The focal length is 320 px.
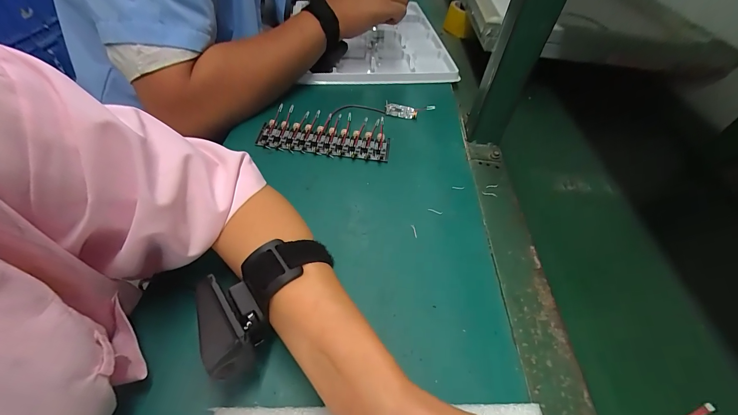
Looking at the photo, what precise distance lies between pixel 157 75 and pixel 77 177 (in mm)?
236

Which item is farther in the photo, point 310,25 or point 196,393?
point 310,25

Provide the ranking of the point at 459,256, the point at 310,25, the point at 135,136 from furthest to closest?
the point at 310,25 > the point at 459,256 > the point at 135,136

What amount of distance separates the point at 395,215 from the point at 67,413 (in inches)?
10.66

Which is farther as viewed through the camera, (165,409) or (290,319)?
(165,409)

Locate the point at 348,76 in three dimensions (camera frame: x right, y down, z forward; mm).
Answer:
(-33, -209, 512)

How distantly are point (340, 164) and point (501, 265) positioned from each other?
210 mm

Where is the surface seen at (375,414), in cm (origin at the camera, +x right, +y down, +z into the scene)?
(0.3, 9.5, 14.7)

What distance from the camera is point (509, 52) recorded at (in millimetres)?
343

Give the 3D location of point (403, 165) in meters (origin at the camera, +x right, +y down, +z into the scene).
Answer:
(0.042, -0.051, 0.389)

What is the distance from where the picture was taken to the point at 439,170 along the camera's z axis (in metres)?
0.382

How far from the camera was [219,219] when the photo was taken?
0.745 ft

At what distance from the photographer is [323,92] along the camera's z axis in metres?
0.522

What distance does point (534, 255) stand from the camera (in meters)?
0.323

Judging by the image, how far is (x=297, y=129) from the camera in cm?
41.3

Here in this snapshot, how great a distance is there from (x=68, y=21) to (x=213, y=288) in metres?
0.561

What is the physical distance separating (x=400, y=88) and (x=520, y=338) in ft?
1.338

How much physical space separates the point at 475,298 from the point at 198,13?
425mm

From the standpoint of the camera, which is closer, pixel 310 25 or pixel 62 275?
pixel 62 275

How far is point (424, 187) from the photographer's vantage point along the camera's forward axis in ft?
1.199

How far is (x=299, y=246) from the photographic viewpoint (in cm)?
22.1

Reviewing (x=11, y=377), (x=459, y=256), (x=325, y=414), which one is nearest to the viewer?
(x=11, y=377)

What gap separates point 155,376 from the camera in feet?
0.747
